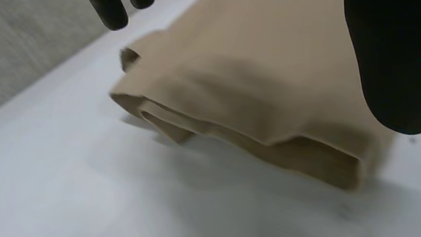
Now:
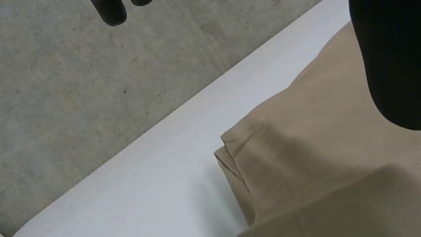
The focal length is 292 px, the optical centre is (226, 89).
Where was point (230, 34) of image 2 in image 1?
[50, 31]
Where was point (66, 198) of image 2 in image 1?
out of view
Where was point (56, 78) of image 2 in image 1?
out of view
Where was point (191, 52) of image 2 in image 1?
out of view
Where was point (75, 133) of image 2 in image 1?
out of view
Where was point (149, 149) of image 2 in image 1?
out of view
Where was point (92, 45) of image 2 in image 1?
out of view
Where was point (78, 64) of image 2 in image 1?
out of view
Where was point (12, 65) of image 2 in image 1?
out of view
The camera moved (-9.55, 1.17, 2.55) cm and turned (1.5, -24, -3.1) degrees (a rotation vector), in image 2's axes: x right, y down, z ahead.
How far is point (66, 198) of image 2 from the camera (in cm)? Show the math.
Match in image 1: out of view, so can't triangulate
Depth: about 57.6 cm
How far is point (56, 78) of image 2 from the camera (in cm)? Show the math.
Match in image 1: out of view, so can't triangulate
Depth: about 58.4 cm
